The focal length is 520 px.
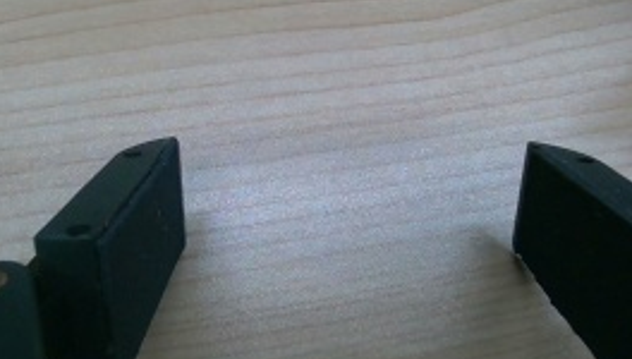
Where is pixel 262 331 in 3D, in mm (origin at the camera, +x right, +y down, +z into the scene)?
(-10, 29, 102)

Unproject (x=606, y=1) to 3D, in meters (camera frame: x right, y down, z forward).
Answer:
(0.082, -0.050, 0.144)

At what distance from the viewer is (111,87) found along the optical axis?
0.407 ft

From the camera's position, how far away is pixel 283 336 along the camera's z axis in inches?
4.01

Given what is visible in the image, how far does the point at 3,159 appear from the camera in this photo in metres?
0.114

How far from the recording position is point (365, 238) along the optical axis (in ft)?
0.365

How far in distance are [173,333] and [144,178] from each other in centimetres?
3.9

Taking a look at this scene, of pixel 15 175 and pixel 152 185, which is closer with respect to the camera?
pixel 152 185

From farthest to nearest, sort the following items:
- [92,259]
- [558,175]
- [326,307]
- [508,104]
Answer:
[508,104] > [326,307] > [558,175] > [92,259]

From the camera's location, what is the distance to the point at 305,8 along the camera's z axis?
13.8cm

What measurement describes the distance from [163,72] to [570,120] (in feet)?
0.329

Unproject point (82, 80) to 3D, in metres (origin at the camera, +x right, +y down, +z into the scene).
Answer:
(-0.057, -0.024, 0.124)

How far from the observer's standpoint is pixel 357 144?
12.1cm

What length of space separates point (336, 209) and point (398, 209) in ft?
0.045

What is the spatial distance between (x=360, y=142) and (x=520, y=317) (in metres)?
0.049

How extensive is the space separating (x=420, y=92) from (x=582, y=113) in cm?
4.0

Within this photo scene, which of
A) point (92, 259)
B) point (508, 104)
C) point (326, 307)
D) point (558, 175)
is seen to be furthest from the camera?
point (508, 104)

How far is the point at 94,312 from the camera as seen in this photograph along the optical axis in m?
0.063

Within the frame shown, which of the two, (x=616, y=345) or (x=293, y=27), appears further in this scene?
(x=293, y=27)

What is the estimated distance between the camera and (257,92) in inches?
4.94

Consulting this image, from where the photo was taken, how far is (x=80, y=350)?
0.064 m

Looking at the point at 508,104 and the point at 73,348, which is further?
the point at 508,104

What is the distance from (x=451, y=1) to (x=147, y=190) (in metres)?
0.104
